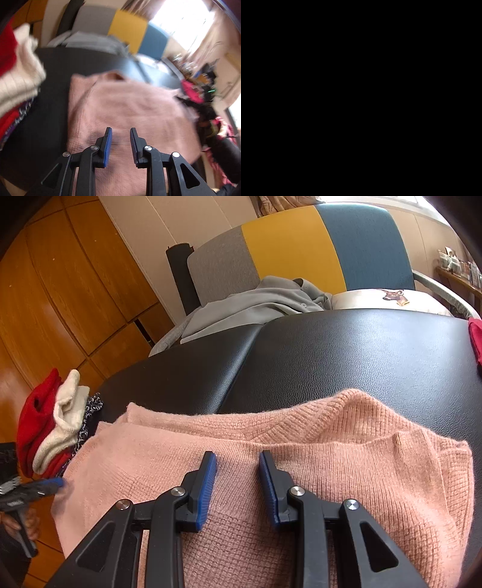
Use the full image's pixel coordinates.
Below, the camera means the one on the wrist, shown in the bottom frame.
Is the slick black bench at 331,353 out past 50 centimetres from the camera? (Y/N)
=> N
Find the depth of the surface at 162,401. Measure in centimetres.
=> 30.8
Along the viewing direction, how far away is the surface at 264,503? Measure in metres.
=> 0.096
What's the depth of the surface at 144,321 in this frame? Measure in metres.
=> 1.165
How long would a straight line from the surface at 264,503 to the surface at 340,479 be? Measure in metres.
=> 0.049
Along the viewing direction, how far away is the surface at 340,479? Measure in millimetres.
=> 95
